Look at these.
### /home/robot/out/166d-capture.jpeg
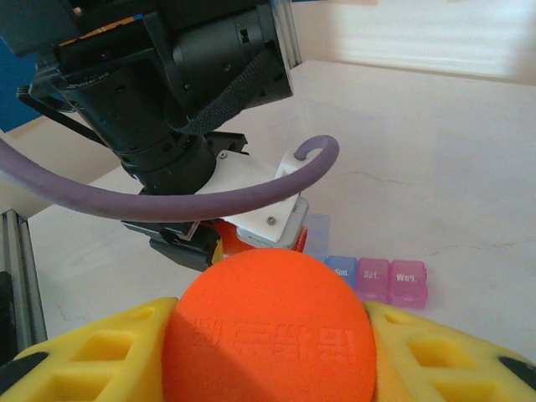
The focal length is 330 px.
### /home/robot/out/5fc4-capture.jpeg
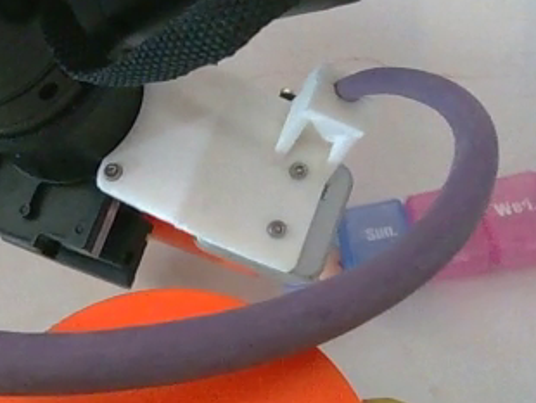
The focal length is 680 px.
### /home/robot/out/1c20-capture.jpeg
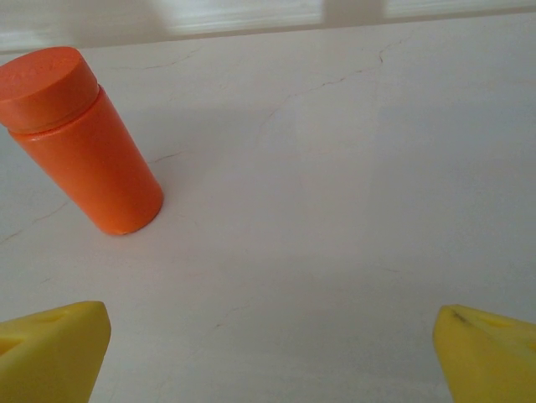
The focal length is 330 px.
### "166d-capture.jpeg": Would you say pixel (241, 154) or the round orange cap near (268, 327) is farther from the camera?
Pixel (241, 154).

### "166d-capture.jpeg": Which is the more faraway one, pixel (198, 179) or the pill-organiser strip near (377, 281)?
The pill-organiser strip near (377, 281).

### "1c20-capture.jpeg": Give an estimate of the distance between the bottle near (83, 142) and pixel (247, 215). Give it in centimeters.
10.4 centimeters.

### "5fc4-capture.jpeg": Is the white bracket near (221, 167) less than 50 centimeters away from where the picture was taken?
Yes.

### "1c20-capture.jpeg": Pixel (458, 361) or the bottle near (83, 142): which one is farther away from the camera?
The bottle near (83, 142).

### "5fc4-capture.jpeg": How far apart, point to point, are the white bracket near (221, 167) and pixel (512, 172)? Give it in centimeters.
18.6 centimeters.

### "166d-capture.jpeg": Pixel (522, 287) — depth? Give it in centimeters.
26.7 centimeters.

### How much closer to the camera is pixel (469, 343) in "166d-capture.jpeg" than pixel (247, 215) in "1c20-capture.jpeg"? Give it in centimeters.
15.2 centimeters.

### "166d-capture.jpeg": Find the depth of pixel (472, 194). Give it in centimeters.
35.6 centimeters.

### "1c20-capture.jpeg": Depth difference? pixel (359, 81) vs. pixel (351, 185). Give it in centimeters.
7.8 centimeters.

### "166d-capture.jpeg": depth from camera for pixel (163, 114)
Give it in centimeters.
19.0 centimeters.

